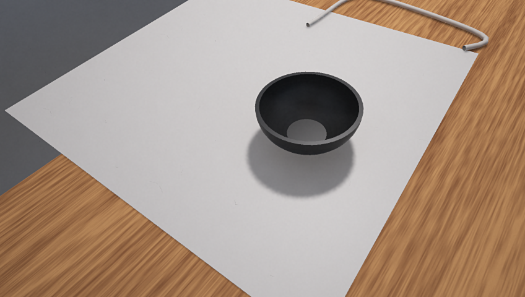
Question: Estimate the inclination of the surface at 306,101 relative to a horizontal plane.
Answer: about 46°

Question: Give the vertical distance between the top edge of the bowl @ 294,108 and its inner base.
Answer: about 3.5cm

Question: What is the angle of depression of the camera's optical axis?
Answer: about 49°

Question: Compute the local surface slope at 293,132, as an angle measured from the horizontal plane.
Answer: about 0°

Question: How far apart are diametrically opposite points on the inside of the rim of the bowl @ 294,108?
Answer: about 8.4cm

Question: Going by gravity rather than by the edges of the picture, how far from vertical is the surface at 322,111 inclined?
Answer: about 49°

